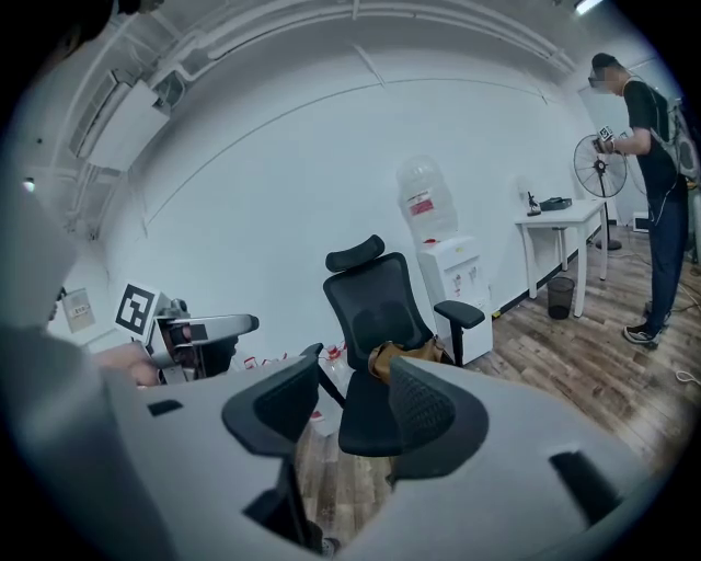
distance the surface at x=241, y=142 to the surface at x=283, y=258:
98.6 cm
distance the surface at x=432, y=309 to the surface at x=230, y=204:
169.9 cm
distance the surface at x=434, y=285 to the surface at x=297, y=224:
96.4 cm
